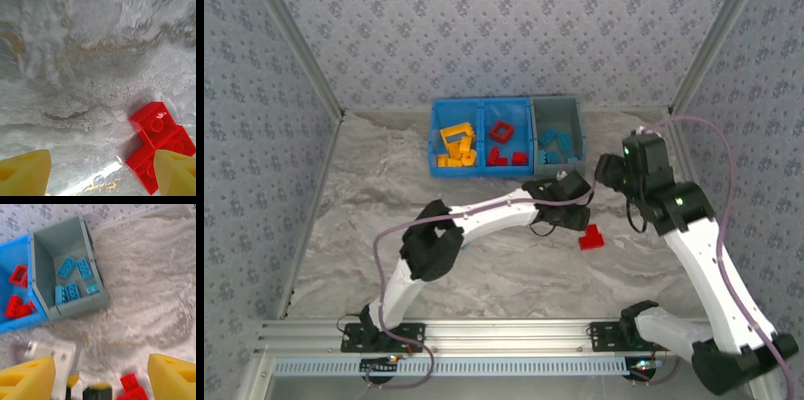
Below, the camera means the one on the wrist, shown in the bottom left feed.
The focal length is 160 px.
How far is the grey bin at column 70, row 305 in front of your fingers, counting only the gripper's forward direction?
Approximately 0.275 m.
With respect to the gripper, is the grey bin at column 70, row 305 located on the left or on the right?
I'm going with left.
